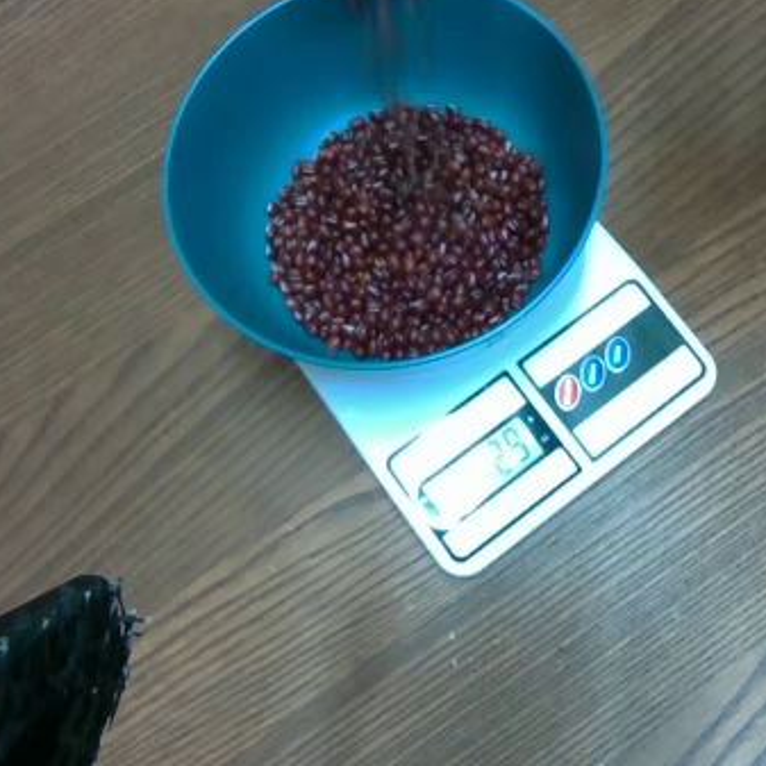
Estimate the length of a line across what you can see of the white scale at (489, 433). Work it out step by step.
Physical size ≈ 15.2 cm
Edges: (378, 476), (650, 282)
Size in the image = √((650 - 378)² + (476 - 282)²) = 334 px
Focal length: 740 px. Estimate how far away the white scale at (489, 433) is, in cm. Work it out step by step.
Distance from the camera = focal length · physical size / size in the image = 740 · 15.2 / 334 = 33.7 cm
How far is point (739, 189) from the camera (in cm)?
37.6
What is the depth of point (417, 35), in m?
0.32
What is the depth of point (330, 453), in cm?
35.1
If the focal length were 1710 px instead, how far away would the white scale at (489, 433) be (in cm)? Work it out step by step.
Distance from the camera = focal length · physical size / size in the image = 1710 · 15.2 / 334 = 77.8 cm
